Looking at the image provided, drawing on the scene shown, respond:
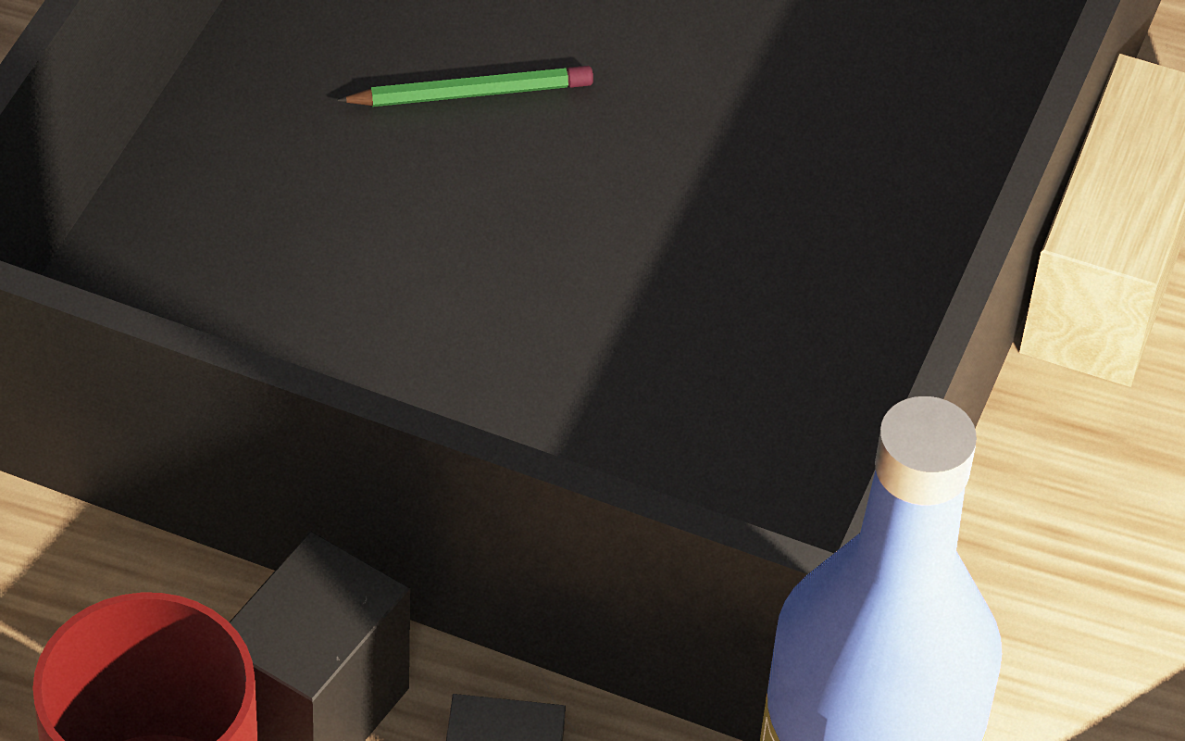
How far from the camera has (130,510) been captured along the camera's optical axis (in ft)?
4.919

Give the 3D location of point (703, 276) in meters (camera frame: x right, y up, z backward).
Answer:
(0.047, 0.040, -1.592)

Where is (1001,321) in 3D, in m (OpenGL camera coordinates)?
(0.165, 0.020, -1.511)

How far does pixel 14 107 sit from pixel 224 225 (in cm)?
14.0

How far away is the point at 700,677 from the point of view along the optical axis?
4.690 ft

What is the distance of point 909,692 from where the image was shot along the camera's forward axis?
4.018 feet

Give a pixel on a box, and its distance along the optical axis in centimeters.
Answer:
(326,646), 138.6 centimeters

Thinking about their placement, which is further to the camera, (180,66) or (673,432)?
(180,66)

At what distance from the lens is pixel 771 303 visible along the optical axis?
1.584 metres

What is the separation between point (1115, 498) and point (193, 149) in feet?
1.391

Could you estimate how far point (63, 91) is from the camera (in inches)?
60.27

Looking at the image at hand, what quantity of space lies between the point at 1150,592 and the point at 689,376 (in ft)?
0.690

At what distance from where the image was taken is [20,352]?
4.743ft

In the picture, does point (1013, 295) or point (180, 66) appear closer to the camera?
point (1013, 295)

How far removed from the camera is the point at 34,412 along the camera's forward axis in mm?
1473

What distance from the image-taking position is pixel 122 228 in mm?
1594

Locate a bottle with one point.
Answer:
(892,606)

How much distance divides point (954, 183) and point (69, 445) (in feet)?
1.344

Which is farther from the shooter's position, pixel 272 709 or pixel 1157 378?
pixel 1157 378
